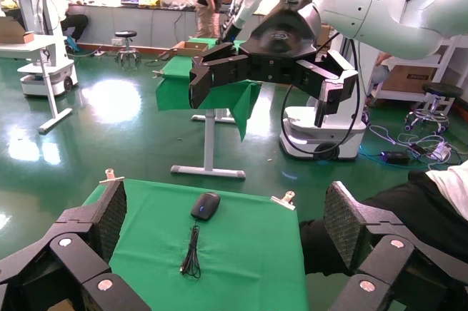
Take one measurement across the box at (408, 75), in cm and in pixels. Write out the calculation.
Physical span ≈ 27.8 cm
Edges: (407, 91), (409, 66)
Span in pixels = sqrt((409 - 407)^2 + (91 - 66)^2) = 25 px
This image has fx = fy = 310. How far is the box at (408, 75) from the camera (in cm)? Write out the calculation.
Depth = focal length * physical span / span in pixels = 310 * 27.8 / 25 = 344.7 cm
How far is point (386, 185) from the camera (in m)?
2.359
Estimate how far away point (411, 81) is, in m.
3.523
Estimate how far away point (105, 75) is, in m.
4.428
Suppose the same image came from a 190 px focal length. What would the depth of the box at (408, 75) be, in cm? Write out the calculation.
Depth = focal length * physical span / span in pixels = 190 * 27.8 / 25 = 211.3 cm
